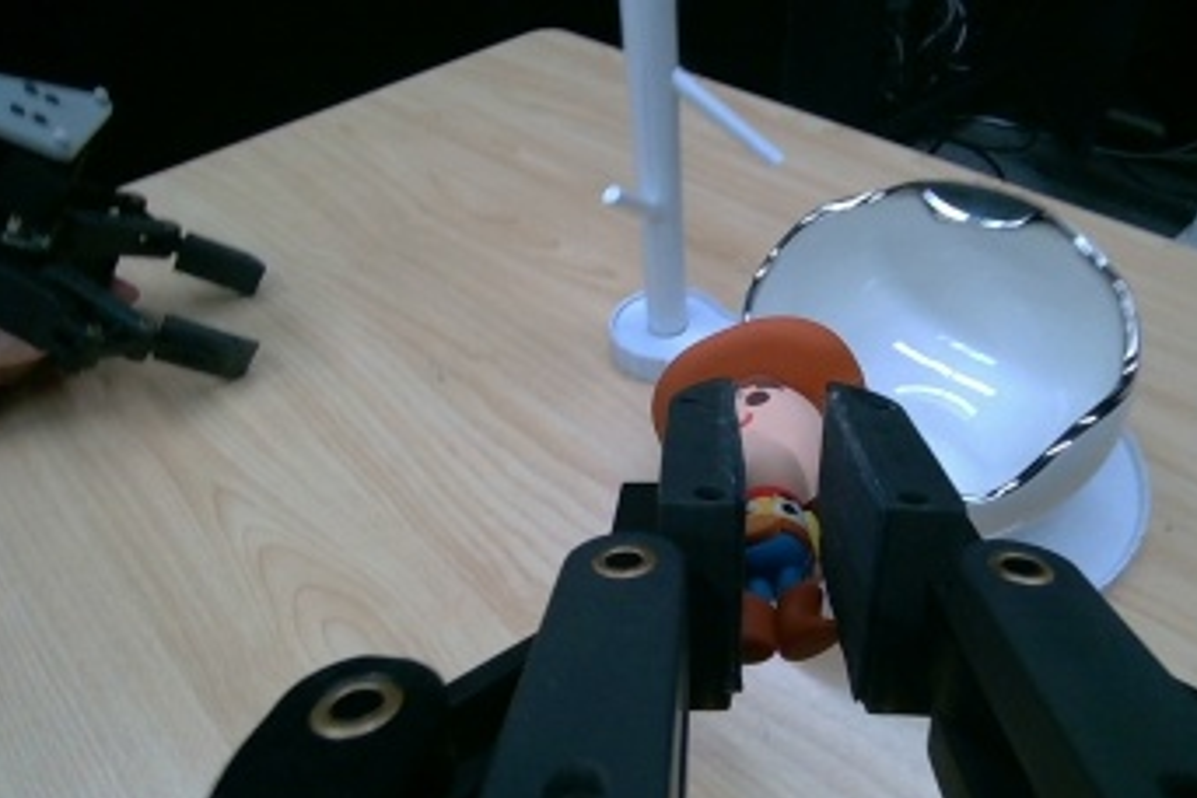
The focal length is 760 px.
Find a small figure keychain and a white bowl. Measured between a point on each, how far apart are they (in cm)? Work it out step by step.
Small figure keychain: pixel (782, 358), depth ≈ 15.8 cm
White bowl: pixel (978, 306), depth ≈ 31.6 cm
Difference across the image ≈ 10.2 cm
Depth difference = 31.6 - 15.8 = 15.8 cm
Straight-line distance = √(difference across the image² + depth difference²) = √(10.2² + 15.8²) = 18.8 cm
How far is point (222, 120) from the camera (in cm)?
89.0
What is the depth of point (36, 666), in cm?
27.6
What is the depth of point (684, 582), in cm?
7.0
